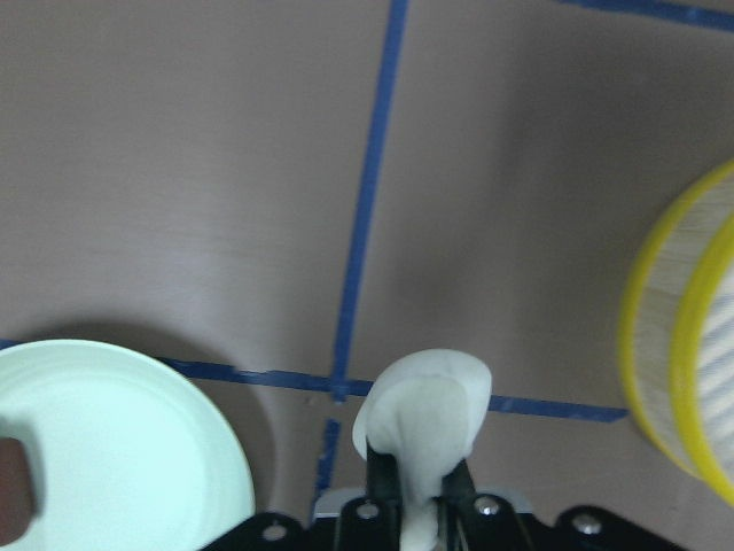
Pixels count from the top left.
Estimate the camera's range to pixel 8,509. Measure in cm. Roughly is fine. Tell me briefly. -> Pixel 8,509 sits about 28 cm away.
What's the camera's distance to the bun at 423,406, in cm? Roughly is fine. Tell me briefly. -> 16 cm or so.
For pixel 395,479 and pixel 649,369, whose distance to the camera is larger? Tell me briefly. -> That would be pixel 649,369.
